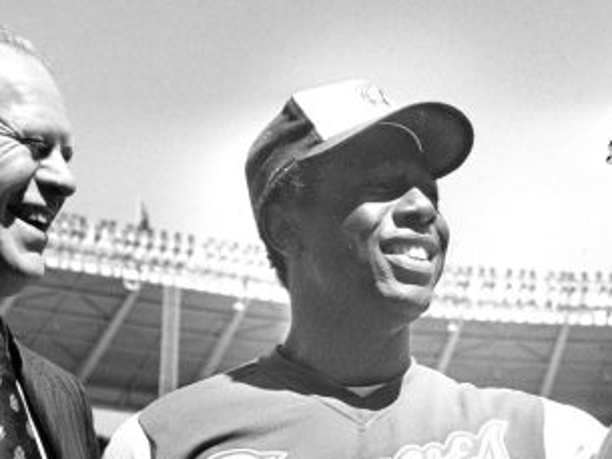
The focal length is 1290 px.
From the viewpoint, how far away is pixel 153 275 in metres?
17.7

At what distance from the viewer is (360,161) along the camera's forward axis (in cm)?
253

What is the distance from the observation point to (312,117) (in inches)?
101

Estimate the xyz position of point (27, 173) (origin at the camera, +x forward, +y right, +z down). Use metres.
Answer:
(1.84, -0.40, -0.08)

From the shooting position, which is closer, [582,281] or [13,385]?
[13,385]

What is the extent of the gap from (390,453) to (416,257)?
39cm

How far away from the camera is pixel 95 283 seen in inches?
691

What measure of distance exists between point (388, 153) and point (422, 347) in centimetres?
1790

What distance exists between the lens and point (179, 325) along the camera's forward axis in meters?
18.4

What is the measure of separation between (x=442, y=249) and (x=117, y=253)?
15.3 metres

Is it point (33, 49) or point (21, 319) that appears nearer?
point (33, 49)

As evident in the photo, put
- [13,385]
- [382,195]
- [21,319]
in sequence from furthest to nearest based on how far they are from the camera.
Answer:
1. [21,319]
2. [382,195]
3. [13,385]

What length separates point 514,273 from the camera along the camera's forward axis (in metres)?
19.0

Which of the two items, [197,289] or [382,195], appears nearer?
[382,195]

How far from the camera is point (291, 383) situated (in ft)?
8.04

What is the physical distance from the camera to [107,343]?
60.0 feet

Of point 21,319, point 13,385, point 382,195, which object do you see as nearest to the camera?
point 13,385

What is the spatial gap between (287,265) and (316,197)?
0.19 m

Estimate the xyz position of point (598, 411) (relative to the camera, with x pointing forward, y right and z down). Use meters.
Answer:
(21.25, 4.84, 3.01)

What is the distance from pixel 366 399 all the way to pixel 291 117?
61 cm

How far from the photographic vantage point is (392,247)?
7.98ft

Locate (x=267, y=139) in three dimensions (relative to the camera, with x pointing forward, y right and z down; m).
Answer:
(2.67, -0.08, -0.19)

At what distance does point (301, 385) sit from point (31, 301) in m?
15.1
